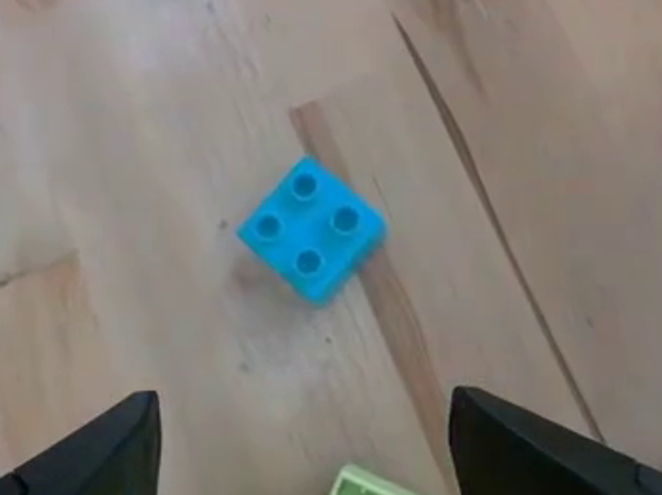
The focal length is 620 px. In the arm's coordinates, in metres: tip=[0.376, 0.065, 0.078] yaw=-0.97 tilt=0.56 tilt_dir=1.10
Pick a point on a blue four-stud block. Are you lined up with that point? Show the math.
Blue four-stud block: at (312, 228)
Where the gripper would land: (373, 412)
Error right in the picture ≈ -0.015 m
Error up in the picture ≈ 0.054 m
Picture right, in the arm's axes = (cos(yaw), sin(yaw)) = (cos(-0.97), sin(-0.97)) = (0.565, -0.825)
Picture up, in the arm's axes = (-sin(yaw), cos(yaw)) = (0.825, 0.565)
Move = error right × picture right + error up × picture up = -0.015 × (0.565, -0.825) + 0.054 × (0.825, 0.565) = (0.036, 0.043) m
Goal = tip + move = (0.376, 0.065) + (0.036, 0.043) = (0.412, 0.108) m
Length of the move = √(0.036² + 0.043²) = 0.056 m
Lined up (within 0.02 m)? 0.056 ≥ 0.02, so no
